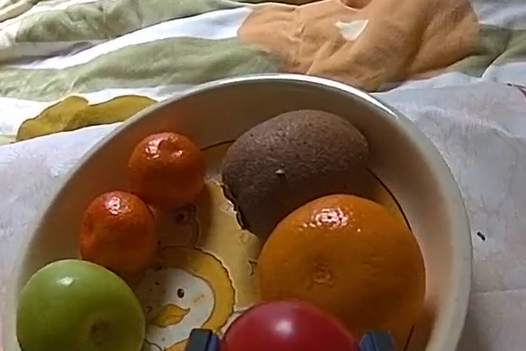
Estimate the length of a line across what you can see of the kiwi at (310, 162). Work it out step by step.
True span ~ 6.1 cm
Opposite edges: (225, 194), (367, 142)
Apparent span = sqrt((367 - 225)**2 + (194 - 142)**2) = 151 px
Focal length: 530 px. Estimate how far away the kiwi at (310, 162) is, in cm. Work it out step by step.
Depth = focal length * true span / apparent span = 530 * 6.1 / 151 = 21.4 cm
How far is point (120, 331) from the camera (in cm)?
19.4
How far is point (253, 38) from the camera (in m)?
0.60
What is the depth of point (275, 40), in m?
0.59
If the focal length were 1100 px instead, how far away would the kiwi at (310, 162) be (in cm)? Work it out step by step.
Depth = focal length * true span / apparent span = 1100 * 6.1 / 151 = 44.4 cm
